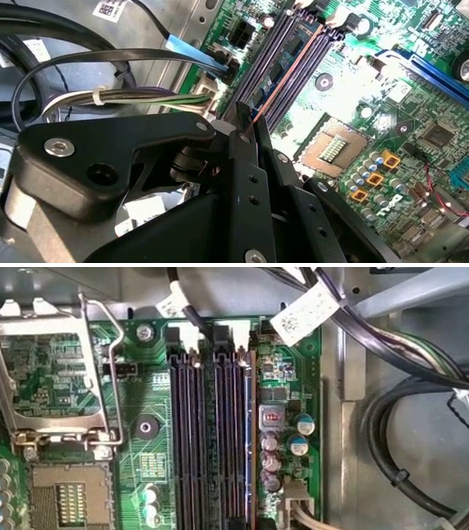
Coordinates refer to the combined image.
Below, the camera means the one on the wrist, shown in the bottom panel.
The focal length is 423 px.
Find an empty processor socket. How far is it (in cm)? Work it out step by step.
Position in the image: (74, 508)
Opposite edges: (31, 505), (113, 505)
Size in pixels = 113 - 31 = 82 px
Real size ~ 4.0 cm
Distance = focal length * real size / size in pixels = 423 * 4.0 / 82 = 20.6 cm
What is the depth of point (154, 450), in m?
0.20
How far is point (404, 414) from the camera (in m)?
0.20
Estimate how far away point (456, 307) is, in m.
0.18
